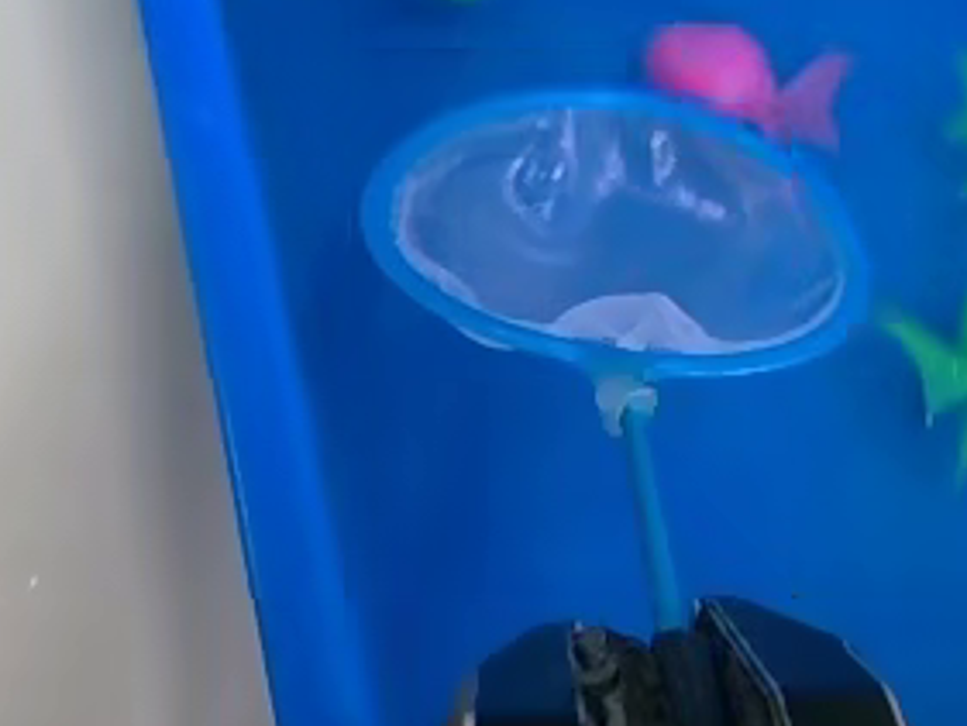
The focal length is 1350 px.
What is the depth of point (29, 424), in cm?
21.6
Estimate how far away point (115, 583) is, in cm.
20.8
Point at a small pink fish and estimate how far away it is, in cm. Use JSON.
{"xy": [714, 63], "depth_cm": 23.1}
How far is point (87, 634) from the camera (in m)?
0.205
